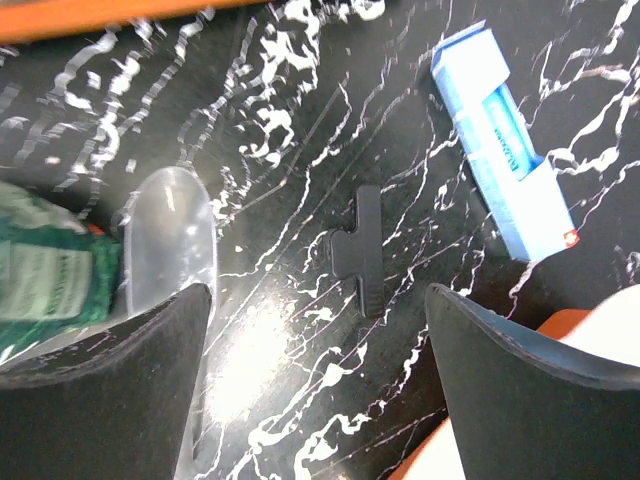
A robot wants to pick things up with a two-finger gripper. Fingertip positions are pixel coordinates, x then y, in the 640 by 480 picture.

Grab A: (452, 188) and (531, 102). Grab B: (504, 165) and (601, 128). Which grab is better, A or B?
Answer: A

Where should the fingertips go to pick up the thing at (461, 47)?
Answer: [[454, 167], [533, 133]]

